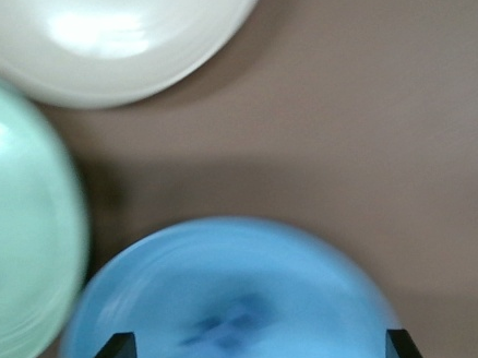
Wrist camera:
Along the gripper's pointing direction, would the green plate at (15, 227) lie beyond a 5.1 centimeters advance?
yep
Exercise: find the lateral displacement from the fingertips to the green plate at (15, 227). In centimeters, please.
16.7 centimeters left
